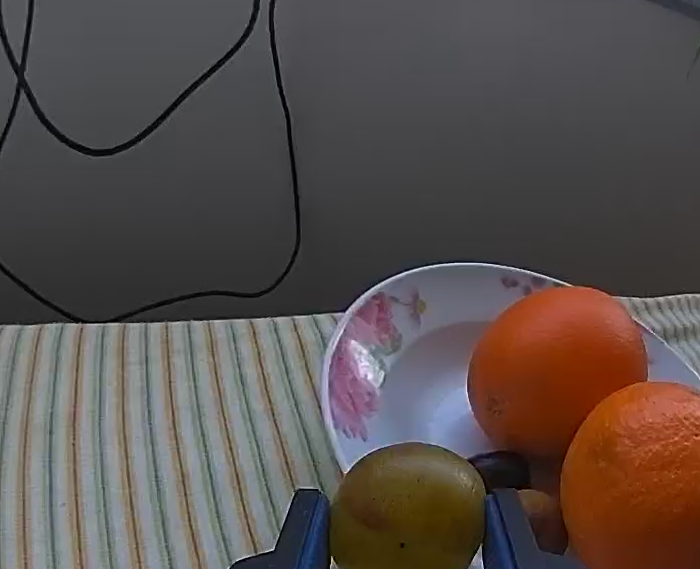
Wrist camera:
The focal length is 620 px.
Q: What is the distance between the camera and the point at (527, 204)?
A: About 21.2 inches.
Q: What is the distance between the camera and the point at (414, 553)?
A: About 4.2 inches.
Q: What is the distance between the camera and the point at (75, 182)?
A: About 16.1 inches.
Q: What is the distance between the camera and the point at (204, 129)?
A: About 16.4 inches.
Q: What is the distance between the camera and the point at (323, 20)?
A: About 15.4 inches.
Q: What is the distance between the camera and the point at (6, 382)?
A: About 8.4 inches.
